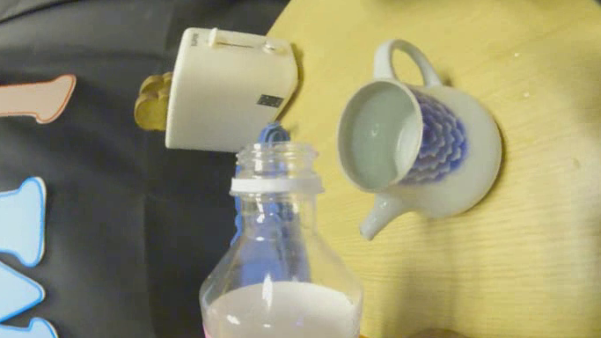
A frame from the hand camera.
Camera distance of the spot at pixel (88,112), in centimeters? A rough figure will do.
38cm
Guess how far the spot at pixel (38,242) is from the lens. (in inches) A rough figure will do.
11in
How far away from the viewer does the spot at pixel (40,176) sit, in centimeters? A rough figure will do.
31cm
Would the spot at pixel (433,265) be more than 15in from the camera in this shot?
no
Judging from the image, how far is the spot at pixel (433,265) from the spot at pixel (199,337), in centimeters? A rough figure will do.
36cm
